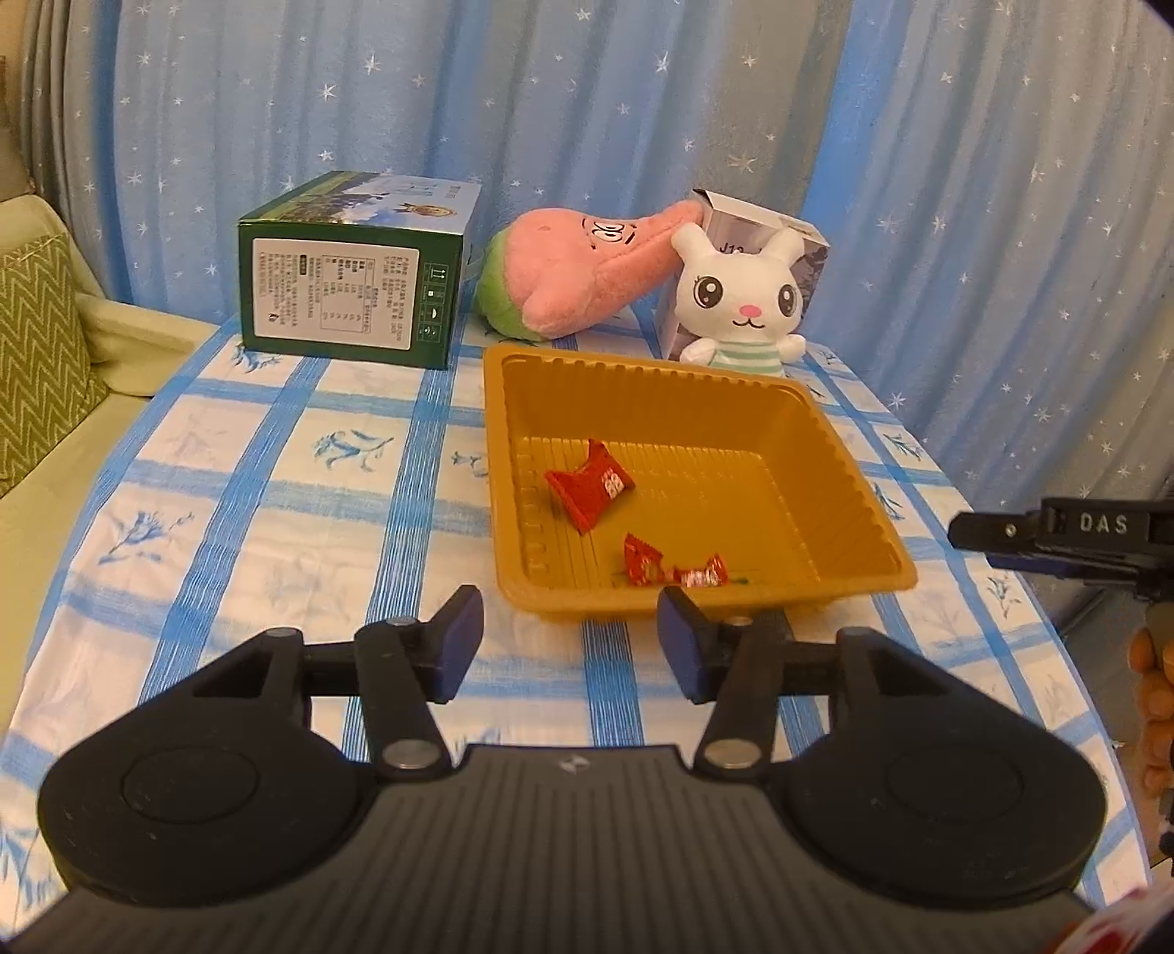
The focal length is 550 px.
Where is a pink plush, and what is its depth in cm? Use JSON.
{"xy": [569, 266], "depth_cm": 48.7}
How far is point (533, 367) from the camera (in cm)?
38.2
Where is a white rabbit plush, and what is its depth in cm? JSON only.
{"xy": [743, 303], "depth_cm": 45.0}
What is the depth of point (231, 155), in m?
0.70
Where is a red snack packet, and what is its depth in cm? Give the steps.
Location: (588, 488)
Edge pixels: (564, 504), (619, 463)
Size in pixels = √((619 - 564)² + (504 - 463)²) = 69 px
Real size ≈ 4.8 cm
Depth = focal length · real size / size in pixels = 550 · 4.8 / 69 = 38.3 cm
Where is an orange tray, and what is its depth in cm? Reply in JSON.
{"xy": [739, 468], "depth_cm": 44.1}
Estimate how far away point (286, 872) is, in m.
0.04
